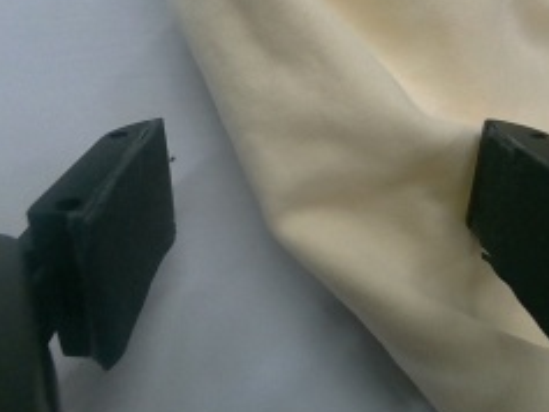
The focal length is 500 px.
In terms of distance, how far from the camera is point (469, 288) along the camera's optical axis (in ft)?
0.325

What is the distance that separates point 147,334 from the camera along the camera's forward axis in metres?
0.107

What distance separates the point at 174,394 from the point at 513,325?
70mm

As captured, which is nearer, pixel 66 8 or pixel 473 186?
pixel 473 186

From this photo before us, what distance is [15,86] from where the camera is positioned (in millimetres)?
121

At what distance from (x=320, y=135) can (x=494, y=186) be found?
3.5cm

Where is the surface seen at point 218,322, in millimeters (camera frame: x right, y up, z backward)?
(-12, -26, -110)

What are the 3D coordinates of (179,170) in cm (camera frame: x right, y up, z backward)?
(-2.3, 0.9, -12.1)

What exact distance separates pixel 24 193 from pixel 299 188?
65 mm

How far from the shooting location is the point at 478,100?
110mm

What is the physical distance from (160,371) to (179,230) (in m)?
0.031

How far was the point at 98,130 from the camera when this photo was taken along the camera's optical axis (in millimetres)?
121

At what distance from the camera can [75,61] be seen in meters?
0.126

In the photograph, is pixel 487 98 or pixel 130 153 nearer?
pixel 130 153

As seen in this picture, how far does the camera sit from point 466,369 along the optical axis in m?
0.090

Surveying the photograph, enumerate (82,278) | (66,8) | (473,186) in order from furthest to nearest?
(66,8) → (473,186) → (82,278)

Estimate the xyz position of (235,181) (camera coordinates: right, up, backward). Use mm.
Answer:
(-10, 6, -123)

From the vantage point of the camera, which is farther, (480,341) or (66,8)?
(66,8)

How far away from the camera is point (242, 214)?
12.1 cm

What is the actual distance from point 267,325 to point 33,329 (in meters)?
0.059

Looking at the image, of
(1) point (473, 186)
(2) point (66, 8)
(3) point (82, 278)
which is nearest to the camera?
(3) point (82, 278)

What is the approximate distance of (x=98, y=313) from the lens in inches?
3.02

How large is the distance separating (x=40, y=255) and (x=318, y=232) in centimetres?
4.5
